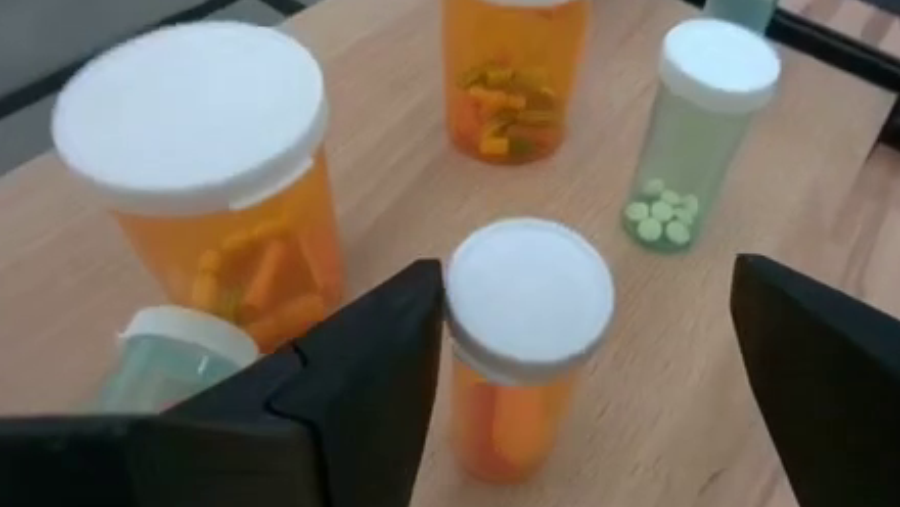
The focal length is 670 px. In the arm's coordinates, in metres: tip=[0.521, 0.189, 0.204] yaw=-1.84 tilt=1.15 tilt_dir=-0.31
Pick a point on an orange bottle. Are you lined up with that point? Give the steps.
Orange bottle: at (526, 340)
Going straight down, the gripper lands at: (587, 287)
Gap right in the picture ≈ -0.011 m
Gap up in the picture ≈ -0.013 m
Picture right, in the arm's axes = (cos(yaw), sin(yaw)) = (cos(-1.84), sin(-1.84)) = (-0.266, -0.964)
Picture up, in the arm's axes = (-sin(yaw), cos(yaw)) = (0.964, -0.266)
Move = gap right · picture right + gap up · picture up = -0.011 · (-0.266, -0.964) + (-0.013) · (0.964, -0.266) = (-0.010, 0.014) m
Goal = tip + move = (0.521, 0.189) + (-0.010, 0.014) = (0.511, 0.203) m
Length of the move = √((-0.010)² + 0.014²) = 0.017 m
Lined up (within 0.02 m)? 0.017 < 0.02, so yes
